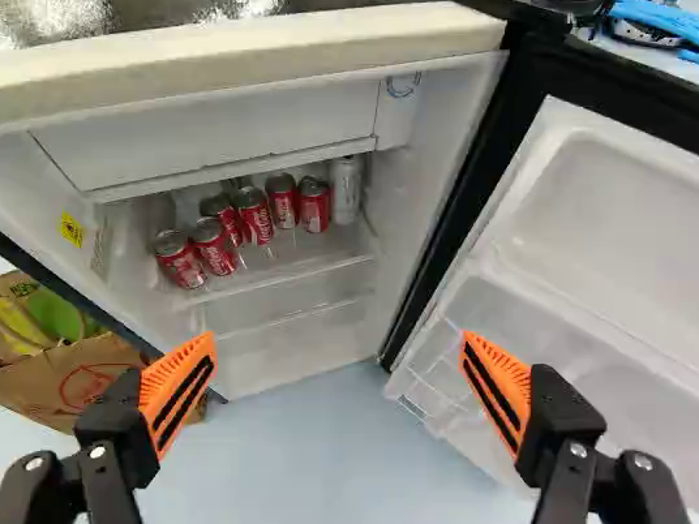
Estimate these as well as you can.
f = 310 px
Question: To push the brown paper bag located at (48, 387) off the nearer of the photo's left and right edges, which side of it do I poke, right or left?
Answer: Right

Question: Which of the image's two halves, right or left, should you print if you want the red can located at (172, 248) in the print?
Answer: Left

